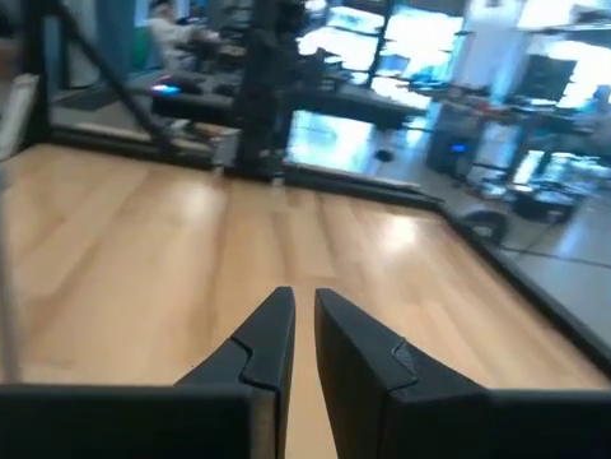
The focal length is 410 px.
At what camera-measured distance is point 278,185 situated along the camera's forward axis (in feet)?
2.427

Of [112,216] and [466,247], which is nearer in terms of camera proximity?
[112,216]

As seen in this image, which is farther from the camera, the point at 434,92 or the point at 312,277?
the point at 434,92

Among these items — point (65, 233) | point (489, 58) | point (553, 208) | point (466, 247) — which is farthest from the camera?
point (489, 58)

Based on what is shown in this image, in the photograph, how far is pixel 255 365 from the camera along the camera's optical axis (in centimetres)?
6.4

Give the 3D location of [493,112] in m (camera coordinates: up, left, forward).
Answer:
(1.217, -1.951, 4.469)

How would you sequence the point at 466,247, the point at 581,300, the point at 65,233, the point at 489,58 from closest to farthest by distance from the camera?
the point at 65,233 → the point at 466,247 → the point at 581,300 → the point at 489,58

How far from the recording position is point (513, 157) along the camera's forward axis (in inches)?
175.53

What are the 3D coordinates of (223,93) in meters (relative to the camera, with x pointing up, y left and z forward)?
(0.375, 0.229, 1.128)

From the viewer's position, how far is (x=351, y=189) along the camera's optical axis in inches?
30.60

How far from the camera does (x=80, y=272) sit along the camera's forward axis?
374 millimetres

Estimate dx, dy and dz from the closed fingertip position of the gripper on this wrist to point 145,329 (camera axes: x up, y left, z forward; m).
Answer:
(-0.063, 0.133, 0.218)

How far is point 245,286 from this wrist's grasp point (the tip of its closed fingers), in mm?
322

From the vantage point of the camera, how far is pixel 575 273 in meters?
3.125

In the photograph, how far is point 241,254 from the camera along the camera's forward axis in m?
0.482

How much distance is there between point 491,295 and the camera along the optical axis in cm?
54.2

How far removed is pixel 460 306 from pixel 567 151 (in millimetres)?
4781

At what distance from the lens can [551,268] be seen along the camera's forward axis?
10.249 feet

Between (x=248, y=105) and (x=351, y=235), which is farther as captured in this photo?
(x=248, y=105)

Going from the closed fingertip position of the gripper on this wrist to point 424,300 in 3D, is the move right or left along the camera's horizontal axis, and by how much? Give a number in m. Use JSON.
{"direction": "right", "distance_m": 0.134}

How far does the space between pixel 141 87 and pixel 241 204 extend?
1.899ft

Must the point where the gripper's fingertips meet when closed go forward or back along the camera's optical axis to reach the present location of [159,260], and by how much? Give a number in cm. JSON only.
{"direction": "forward", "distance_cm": 31.6}

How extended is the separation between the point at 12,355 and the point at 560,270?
11.570ft

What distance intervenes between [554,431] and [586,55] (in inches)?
218.08

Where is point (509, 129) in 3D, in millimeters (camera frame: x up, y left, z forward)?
(1033, -2102, 4435)

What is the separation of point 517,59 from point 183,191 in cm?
482.6

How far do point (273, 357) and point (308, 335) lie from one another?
317mm
